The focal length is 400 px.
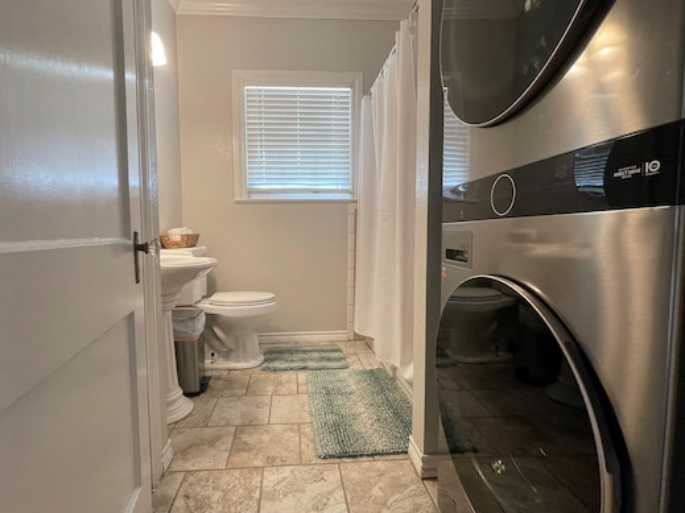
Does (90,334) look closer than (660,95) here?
No

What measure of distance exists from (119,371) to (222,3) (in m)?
2.76

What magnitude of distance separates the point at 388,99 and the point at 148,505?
196 cm

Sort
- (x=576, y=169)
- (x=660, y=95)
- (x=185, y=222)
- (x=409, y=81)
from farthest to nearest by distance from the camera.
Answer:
(x=185, y=222) → (x=409, y=81) → (x=576, y=169) → (x=660, y=95)

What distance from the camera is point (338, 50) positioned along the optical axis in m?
2.91

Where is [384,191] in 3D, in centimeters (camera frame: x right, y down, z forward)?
(22, -34, 213)

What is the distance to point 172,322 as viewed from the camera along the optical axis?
193 cm

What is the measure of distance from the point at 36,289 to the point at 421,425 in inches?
49.8

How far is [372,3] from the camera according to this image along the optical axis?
111 inches

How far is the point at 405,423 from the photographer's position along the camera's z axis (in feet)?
5.83

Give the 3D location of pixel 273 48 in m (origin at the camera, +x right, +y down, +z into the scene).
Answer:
(-0.50, -1.50, 2.84)

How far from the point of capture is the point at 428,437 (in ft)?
4.58

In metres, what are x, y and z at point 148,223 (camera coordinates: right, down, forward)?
(-0.62, -0.11, 1.23)

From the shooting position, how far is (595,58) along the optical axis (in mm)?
560

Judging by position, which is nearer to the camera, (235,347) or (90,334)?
(90,334)

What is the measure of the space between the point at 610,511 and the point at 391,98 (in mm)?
1898

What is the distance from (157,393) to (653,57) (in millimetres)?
1477

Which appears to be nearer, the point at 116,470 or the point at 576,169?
the point at 576,169

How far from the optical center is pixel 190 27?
8.97 feet

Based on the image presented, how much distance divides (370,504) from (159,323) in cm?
91

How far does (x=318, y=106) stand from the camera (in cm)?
297

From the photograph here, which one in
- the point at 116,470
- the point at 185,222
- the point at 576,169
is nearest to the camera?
the point at 576,169

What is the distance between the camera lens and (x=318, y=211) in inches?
117
